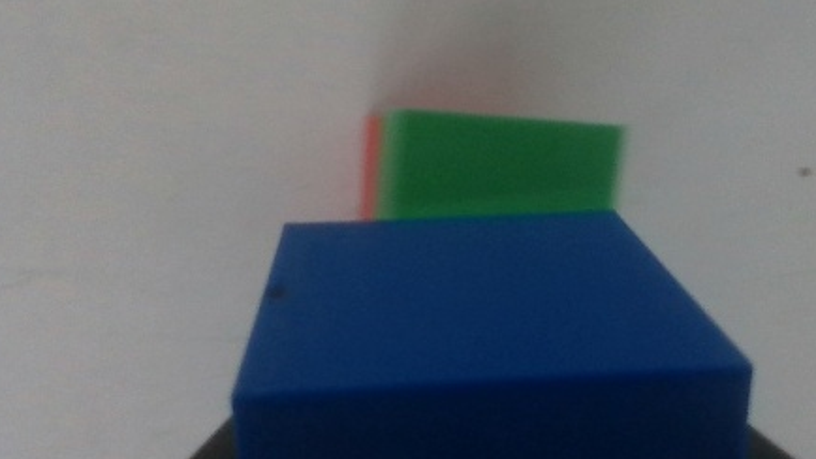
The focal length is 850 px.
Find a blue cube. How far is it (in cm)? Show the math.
Location: (491, 395)
Endpoints: (234, 397), (747, 397)
Apparent size = 747 - 234 = 513 px
Actual size ~ 6.3 cm
Distance from the camera = focal length * actual size / apparent size = 850 * 6.3 / 513 = 10.4 cm
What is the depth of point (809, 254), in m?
0.310
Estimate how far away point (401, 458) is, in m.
0.097
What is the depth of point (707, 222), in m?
0.300
